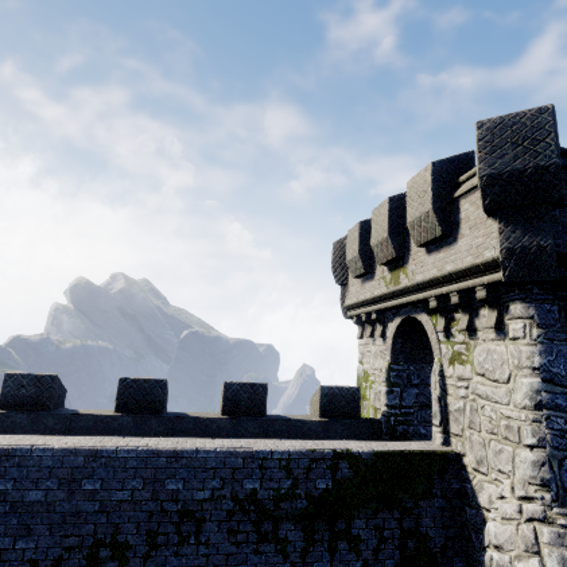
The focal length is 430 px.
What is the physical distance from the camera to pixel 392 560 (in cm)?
936

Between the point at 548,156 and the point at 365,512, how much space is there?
784 cm

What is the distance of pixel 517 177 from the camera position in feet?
25.0

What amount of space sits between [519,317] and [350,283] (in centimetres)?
900

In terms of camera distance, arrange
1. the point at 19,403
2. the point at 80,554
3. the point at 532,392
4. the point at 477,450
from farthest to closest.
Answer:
1. the point at 19,403
2. the point at 477,450
3. the point at 80,554
4. the point at 532,392

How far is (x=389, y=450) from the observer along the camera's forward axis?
9.70m

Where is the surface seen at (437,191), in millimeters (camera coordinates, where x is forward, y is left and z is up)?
(9904, -3660, 2204)

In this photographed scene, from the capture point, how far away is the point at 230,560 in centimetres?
886

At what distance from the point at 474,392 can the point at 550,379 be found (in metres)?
1.97

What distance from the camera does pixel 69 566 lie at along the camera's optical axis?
841 centimetres

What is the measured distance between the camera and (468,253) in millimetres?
9154

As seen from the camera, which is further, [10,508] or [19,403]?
[19,403]

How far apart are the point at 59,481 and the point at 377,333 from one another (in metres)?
9.80

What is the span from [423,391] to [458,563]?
5074 mm

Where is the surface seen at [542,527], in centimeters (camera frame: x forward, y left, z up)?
(744, -431, -399)

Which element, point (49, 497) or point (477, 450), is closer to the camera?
point (49, 497)

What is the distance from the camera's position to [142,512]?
28.6 ft

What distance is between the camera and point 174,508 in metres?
8.81

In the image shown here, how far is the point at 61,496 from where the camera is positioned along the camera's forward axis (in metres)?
8.53

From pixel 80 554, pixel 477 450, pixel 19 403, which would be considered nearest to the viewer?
pixel 80 554

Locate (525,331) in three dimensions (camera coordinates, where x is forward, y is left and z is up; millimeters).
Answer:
(8069, -4576, -871)

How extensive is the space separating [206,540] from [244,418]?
14.5ft
